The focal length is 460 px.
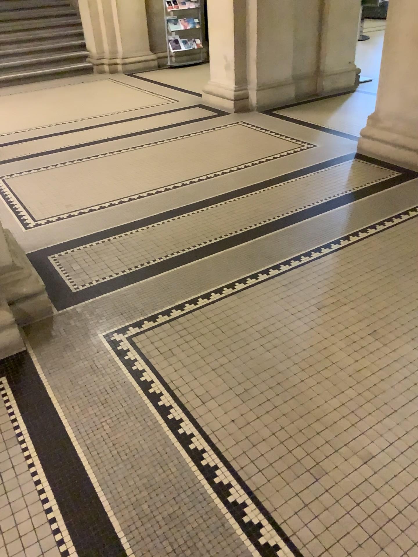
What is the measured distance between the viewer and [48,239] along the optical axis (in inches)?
121

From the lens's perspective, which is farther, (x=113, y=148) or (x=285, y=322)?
(x=113, y=148)

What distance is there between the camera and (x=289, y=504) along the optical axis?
1.45 metres

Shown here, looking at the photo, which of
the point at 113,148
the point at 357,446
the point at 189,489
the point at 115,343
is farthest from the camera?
the point at 113,148

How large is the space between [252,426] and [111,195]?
96.7 inches

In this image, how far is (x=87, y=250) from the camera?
292 cm

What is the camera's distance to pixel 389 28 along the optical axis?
3.62 m

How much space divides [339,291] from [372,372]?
59 centimetres

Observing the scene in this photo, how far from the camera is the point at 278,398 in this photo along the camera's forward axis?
1.82 m

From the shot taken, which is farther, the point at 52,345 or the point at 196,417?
the point at 52,345

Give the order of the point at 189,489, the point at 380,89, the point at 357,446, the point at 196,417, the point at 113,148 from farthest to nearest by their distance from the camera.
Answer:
the point at 113,148 → the point at 380,89 → the point at 196,417 → the point at 357,446 → the point at 189,489

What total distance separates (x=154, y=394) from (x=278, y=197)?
81.0 inches

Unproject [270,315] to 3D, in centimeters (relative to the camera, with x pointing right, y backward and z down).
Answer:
(30, -227, 21)

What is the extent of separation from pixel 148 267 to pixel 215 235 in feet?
1.81

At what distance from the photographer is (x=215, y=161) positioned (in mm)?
4215

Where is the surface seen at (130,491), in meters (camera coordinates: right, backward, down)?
(-0.25, -1.51, 0.72)

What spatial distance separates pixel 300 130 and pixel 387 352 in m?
3.50

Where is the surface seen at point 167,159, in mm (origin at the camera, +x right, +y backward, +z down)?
(-379, -4336, -1067)

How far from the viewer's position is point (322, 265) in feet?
8.66

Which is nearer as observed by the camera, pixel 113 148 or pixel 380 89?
pixel 380 89

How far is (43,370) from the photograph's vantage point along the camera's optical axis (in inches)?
79.4

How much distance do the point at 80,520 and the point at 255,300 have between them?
4.27ft

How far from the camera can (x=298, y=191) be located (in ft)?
11.7
